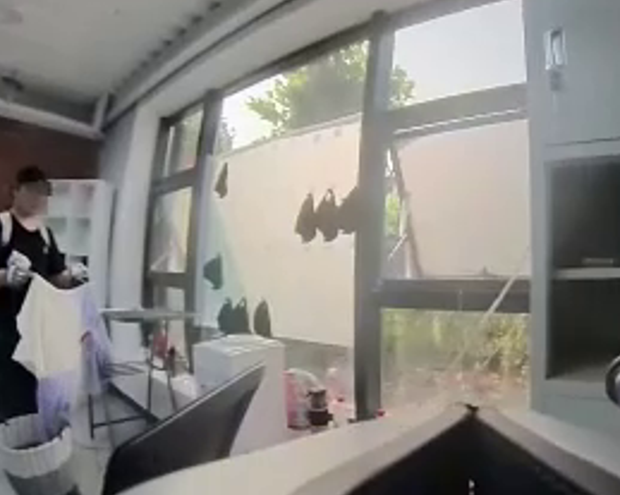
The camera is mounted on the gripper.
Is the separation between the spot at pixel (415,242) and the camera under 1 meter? no
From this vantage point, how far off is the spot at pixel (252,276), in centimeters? about 240 centimeters
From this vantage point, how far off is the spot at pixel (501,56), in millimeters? about 1344 millimeters
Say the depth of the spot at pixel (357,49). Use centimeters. about 195 centimeters
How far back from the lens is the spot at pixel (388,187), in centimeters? about 175 centimeters
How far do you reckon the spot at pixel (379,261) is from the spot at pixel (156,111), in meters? about 2.84 meters
